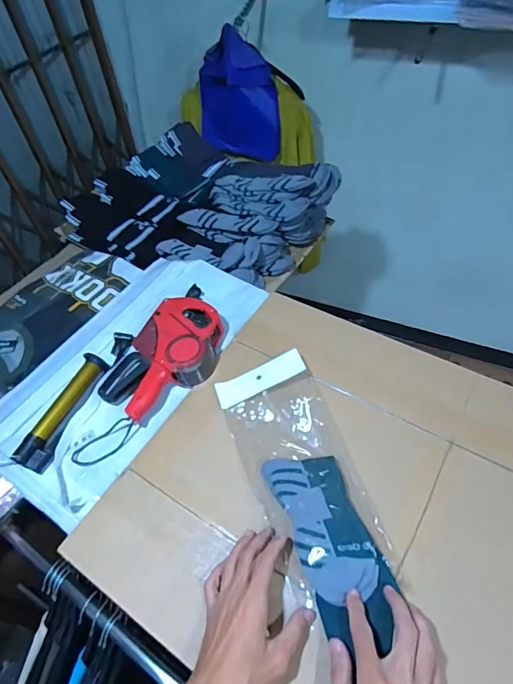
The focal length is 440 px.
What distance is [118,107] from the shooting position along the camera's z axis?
6.206ft

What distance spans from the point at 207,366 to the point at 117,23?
1.575 m

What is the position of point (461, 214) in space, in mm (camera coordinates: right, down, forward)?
(747, -465, 1585)

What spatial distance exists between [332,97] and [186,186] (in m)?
0.741

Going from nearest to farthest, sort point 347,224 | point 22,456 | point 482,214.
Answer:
point 22,456, point 482,214, point 347,224

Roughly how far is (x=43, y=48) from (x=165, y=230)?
1.120 metres

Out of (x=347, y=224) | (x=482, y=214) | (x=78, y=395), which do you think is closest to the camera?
(x=78, y=395)

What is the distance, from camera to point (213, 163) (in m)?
1.119

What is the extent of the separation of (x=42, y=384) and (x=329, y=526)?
0.496 meters

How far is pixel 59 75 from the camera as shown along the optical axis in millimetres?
1687

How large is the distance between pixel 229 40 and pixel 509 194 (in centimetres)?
103.3

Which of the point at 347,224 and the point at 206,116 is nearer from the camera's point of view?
the point at 206,116

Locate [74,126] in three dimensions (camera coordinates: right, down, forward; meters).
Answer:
(-0.756, -0.896, 1.808)

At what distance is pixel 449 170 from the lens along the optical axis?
1.509 meters

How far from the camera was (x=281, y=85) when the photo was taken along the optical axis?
4.150ft

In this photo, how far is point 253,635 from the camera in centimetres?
41.8

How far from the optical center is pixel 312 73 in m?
1.443

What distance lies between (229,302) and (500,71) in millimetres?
1136

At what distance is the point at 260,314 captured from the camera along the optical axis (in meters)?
0.736

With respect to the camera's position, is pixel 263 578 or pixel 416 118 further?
pixel 416 118

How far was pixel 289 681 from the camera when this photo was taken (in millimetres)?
438

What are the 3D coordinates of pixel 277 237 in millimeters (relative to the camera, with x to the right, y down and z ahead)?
(46, -230, 954)

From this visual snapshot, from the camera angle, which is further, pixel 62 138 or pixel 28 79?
pixel 62 138
